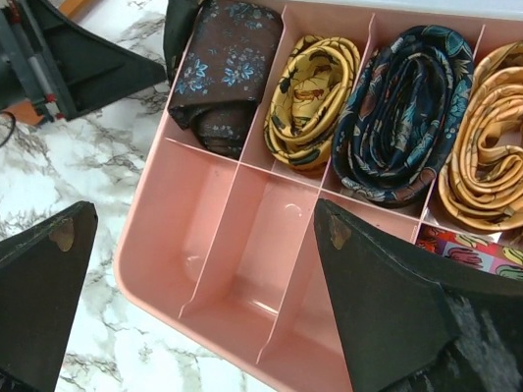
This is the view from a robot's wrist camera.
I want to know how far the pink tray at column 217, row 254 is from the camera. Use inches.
11.1 inches
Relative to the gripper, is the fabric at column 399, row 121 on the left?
No
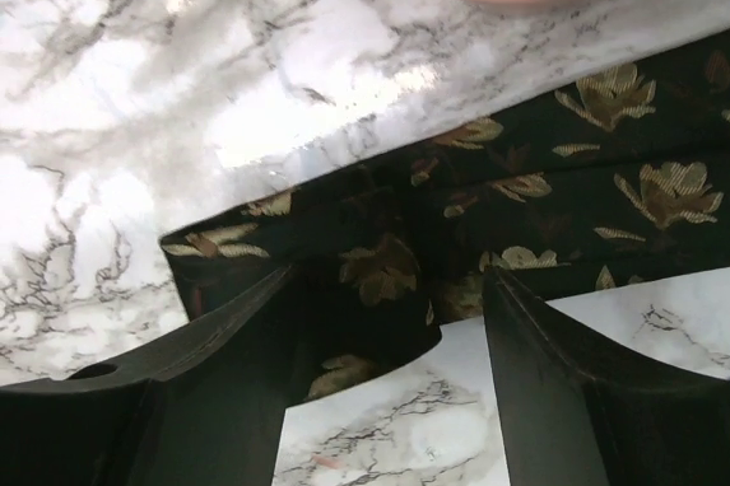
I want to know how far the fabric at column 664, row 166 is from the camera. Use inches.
6.4 inches
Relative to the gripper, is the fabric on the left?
No
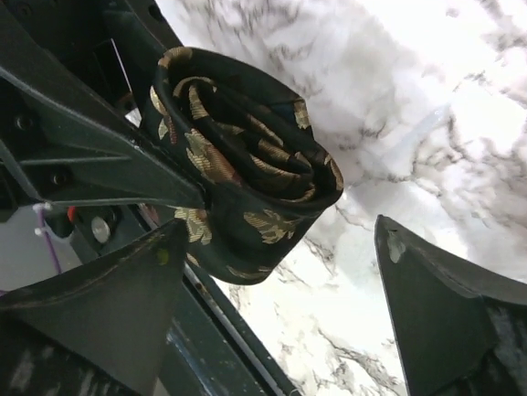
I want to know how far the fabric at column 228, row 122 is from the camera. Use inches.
5.9 inches
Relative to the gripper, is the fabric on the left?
Yes
